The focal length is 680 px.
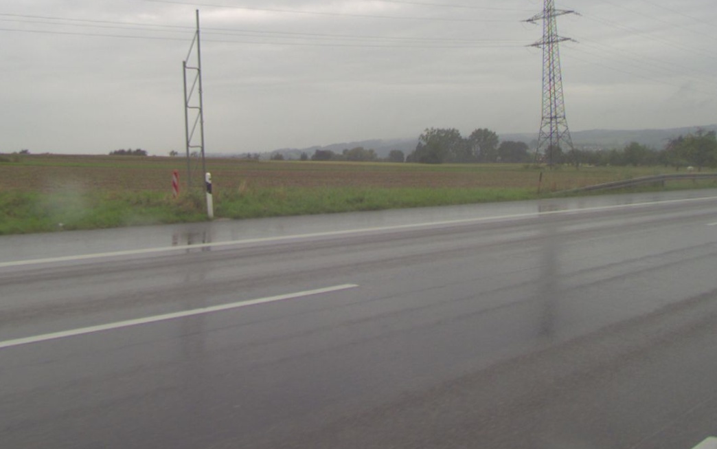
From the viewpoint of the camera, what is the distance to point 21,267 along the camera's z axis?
8.56 meters

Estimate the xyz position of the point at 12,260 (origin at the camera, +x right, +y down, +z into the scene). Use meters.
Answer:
(-4.84, 0.52, 9.13)

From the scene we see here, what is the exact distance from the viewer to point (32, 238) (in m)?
11.7

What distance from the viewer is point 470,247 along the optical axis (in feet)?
37.8

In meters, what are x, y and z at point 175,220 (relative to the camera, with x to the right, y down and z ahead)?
(-4.09, -0.07, 14.92)

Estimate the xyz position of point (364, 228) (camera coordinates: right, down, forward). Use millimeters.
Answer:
(85, 68, 14257)

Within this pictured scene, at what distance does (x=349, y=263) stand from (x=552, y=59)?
753cm

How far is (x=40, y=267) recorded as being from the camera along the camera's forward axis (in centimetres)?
853

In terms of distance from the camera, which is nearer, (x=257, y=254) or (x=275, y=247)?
(x=257, y=254)

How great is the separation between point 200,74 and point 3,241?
7.57 metres

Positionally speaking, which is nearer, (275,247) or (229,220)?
(275,247)

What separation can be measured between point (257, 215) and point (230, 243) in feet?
17.6

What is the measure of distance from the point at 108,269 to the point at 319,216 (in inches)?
349

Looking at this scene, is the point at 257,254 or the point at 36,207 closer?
the point at 257,254

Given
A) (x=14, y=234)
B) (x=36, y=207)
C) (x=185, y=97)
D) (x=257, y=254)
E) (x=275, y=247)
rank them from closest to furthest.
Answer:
(x=257, y=254)
(x=275, y=247)
(x=14, y=234)
(x=36, y=207)
(x=185, y=97)

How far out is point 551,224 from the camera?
15.7m

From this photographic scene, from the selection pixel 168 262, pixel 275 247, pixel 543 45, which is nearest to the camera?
pixel 543 45

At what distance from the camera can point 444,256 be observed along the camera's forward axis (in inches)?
411

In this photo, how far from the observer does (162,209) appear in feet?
52.8

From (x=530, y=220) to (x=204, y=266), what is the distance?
385 inches

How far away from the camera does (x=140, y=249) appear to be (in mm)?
10472

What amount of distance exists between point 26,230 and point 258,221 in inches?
193

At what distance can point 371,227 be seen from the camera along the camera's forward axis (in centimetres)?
1446
